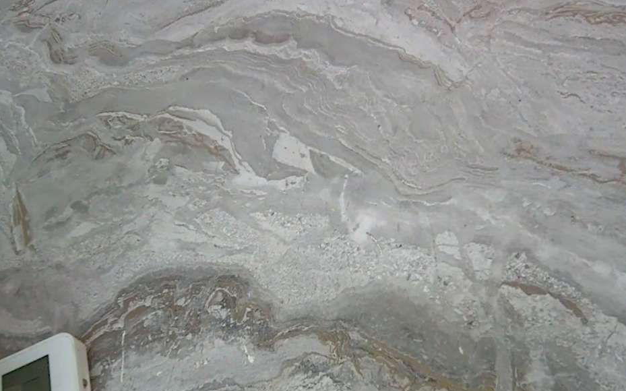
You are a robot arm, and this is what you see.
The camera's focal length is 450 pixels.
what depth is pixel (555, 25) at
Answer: around 12.5 inches
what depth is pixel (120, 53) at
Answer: around 14.7 inches
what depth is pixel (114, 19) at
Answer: around 15.7 inches
